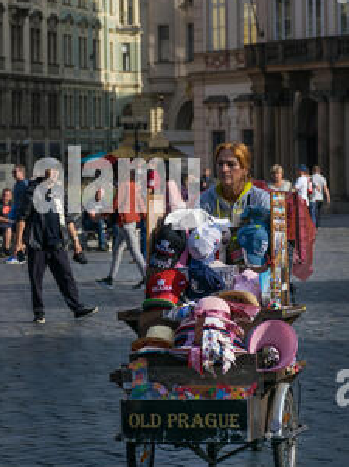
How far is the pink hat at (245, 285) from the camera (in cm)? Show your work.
Edges: (234, 274), (260, 299)
True size ≈ 19.1 cm
Size in the image = √((260 − 234)² + (299 − 274)²) = 36 px
Focal length ≈ 1790 px
Distance from the camera = focal length × true size / size in the image = 1790 × 19.1 / 36 = 949.7 cm
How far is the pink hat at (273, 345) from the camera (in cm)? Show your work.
Edges: (245, 345), (298, 345)
True size ≈ 26.7 cm
Size in the image = 298 − 245 = 53 px
Distance from the camera = focal length × true size / size in the image = 1790 × 26.7 / 53 = 901.8 cm
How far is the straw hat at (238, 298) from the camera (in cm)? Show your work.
Edges: (217, 294), (259, 301)
True size ≈ 21.7 cm
Size in the image = √((259 − 217)² + (301 − 294)²) = 43 px
Distance from the camera = focal length × true size / size in the image = 1790 × 21.7 / 43 = 903.3 cm
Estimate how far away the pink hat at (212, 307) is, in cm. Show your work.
Edges: (194, 307), (230, 308)
True size ≈ 17.6 cm
Size in the image = √((230 − 194)² + (308 − 307)²) = 36 px
Distance from the camera = focal length × true size / size in the image = 1790 × 17.6 / 36 = 875.1 cm
